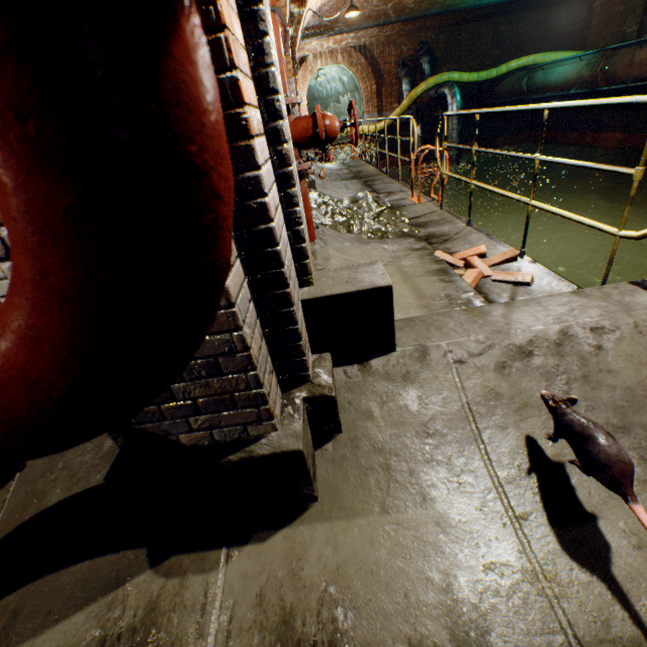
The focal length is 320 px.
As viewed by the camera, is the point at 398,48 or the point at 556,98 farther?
the point at 556,98

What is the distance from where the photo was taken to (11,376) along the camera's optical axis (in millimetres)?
354

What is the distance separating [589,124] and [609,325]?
1713 cm

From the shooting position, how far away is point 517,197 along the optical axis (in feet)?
10.4

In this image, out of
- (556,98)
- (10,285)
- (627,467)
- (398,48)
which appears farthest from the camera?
(556,98)

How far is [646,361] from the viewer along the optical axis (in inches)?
67.4

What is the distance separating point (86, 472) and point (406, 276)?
275 centimetres

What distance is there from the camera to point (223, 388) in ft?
4.22

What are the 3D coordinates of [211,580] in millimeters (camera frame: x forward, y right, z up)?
(1364, -471, -1085)

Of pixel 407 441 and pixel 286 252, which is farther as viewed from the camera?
pixel 407 441

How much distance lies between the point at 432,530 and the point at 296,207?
159 cm

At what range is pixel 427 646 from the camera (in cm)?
111

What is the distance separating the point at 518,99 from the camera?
48.0 feet

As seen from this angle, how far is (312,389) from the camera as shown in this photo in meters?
1.61

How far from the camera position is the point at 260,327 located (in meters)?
1.41

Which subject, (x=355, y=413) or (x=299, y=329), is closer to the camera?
(x=299, y=329)

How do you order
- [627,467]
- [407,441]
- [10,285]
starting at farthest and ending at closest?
1. [407,441]
2. [627,467]
3. [10,285]

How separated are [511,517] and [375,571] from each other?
616 millimetres

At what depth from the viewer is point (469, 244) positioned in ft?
12.6

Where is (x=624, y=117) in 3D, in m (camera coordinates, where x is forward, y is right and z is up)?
(11.97, 11.13, 7.61)

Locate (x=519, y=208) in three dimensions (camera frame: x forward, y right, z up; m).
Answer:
(18.66, 11.28, 6.62)

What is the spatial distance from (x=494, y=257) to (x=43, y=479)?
389cm

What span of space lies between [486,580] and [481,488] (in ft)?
1.13
